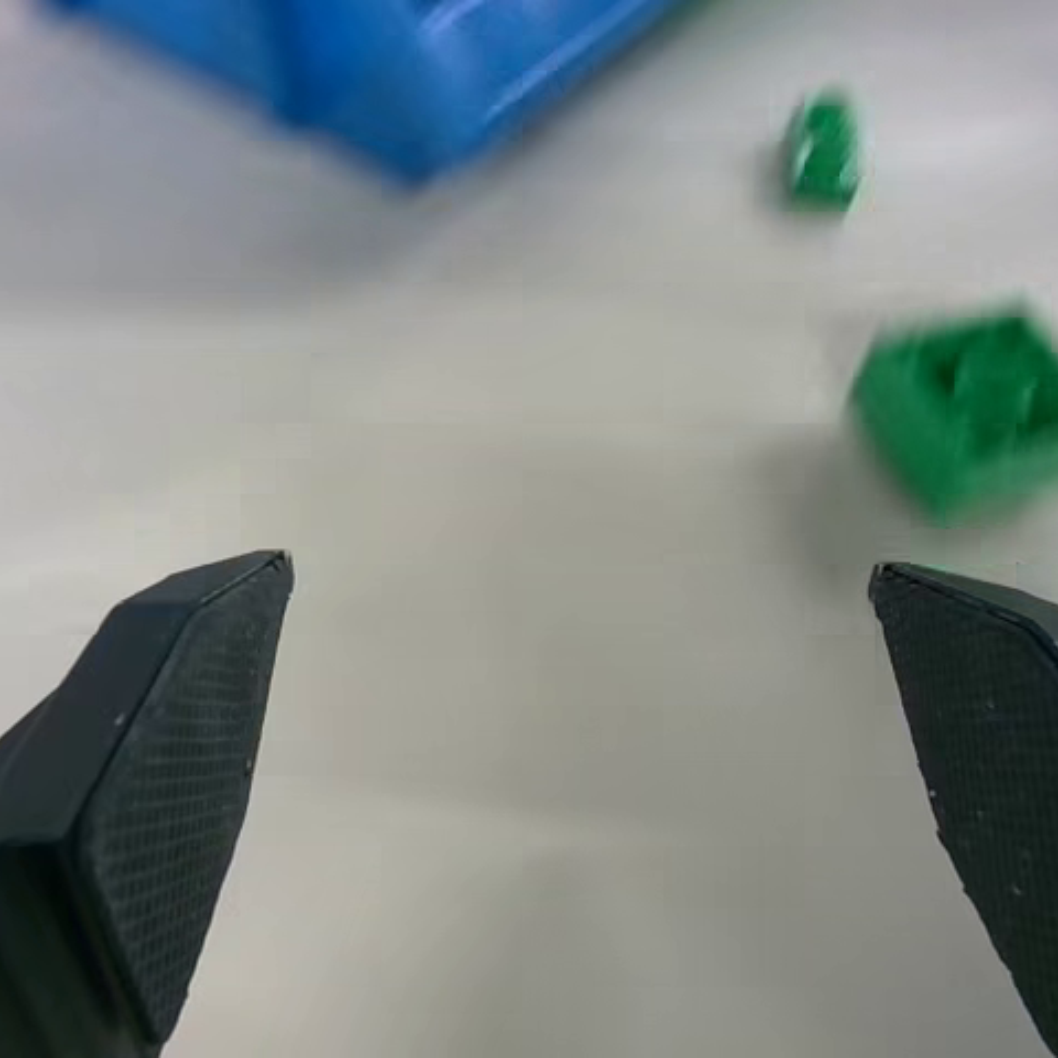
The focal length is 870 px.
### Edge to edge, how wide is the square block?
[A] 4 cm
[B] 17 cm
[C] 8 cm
[A] 4 cm

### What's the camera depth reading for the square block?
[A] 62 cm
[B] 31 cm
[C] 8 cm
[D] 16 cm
[D] 16 cm

